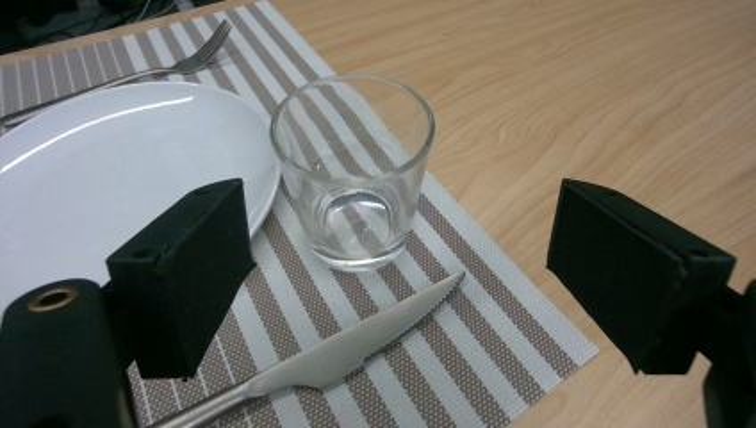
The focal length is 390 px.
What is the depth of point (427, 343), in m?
0.200
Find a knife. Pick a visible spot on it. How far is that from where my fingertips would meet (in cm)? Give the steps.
Where the fingertips would meet: pixel (395, 197), depth ≈ 10.8 cm
Knife: pixel (357, 343), depth ≈ 19.3 cm
Forward = object depth − fingertip depth = 19.3 − 10.8 = 8.5 cm
Right of the fingertips ≈ -1.5 cm
Down from the fingertips ≈ 6.9 cm
Straight-line distance = √(forward² + right² + down²) = √(8.5² + (-1.5)² + 6.9²) = 11.1 cm
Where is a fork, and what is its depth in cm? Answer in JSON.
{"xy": [200, 57], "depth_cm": 34.5}
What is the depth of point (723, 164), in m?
0.279
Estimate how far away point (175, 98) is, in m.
0.301
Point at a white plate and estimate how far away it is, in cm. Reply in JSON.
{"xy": [107, 168], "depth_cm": 27.0}
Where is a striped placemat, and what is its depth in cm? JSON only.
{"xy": [464, 295], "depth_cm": 21.6}
